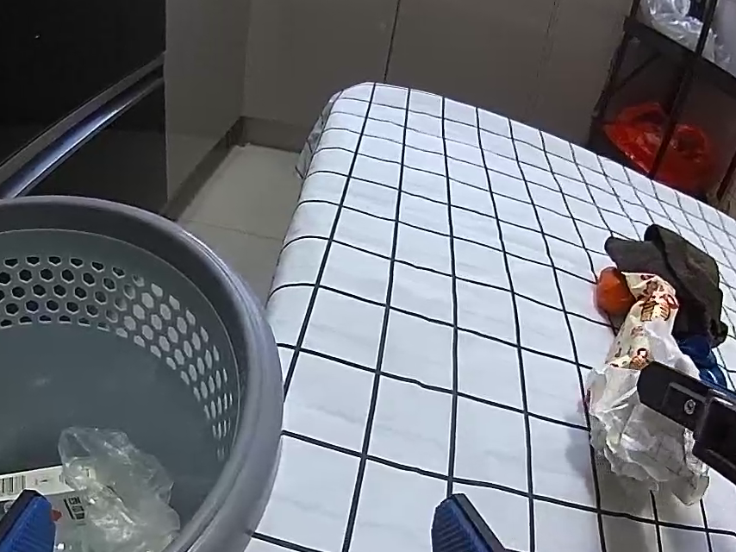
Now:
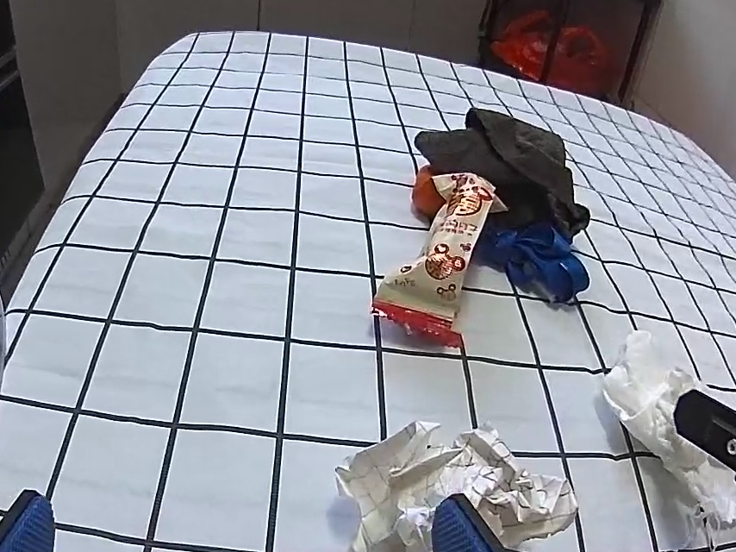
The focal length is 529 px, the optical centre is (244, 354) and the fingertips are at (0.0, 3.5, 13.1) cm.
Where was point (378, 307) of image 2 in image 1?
[591, 396]
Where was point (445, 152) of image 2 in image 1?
[631, 260]
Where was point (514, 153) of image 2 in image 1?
[685, 272]
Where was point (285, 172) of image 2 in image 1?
[492, 249]
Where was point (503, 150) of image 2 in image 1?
[676, 267]
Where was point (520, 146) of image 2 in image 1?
[690, 266]
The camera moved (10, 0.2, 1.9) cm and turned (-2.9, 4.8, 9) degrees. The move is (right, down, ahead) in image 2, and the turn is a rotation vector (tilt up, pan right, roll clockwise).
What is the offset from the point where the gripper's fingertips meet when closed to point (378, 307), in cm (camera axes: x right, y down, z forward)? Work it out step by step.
Match in image 1: (591, 396)
Lens distortion: too large to triangulate
Estimated depth: about 21.6 cm
Right of the camera: about 5.6 cm
Down from the camera: about -2.0 cm
From the fingertips = (right, down, depth) - fingertips = (5.6, -2.0, 21.6) - (0.0, 3.5, 13.1) = (5.6, -5.5, 8.5) cm
Between the fingers? no
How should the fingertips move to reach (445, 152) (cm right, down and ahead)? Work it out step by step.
Match in image 1: (631, 260)
Lens distortion: too large to triangulate
Estimated depth: about 27.0 cm
Right of the camera: about 11.4 cm
Down from the camera: about -11.5 cm
From the fingertips = (right, down, depth) - fingertips = (11.4, -11.5, 27.0) - (0.0, 3.5, 13.1) = (11.4, -15.0, 13.9) cm
Between the fingers? no
